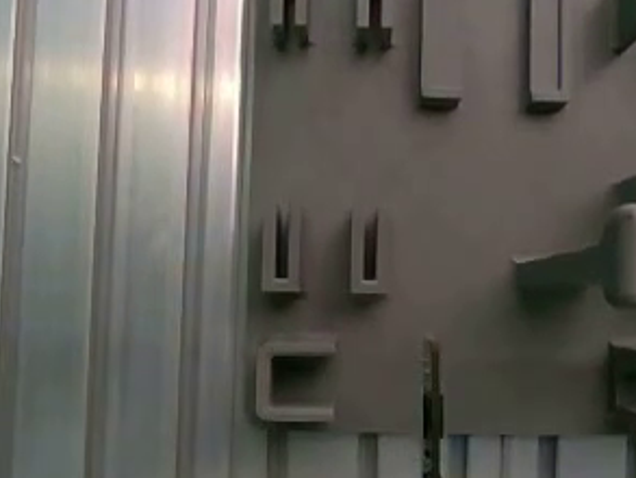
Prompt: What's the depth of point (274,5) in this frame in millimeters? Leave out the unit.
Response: 361

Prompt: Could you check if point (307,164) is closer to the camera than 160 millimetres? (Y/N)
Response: N

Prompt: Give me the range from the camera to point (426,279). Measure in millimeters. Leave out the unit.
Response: 370

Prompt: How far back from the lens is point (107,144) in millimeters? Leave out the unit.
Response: 384

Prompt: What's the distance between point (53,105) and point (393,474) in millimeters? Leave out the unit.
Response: 219

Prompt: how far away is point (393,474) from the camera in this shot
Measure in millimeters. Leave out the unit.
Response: 368

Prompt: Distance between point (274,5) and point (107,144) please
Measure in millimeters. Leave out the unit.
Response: 95

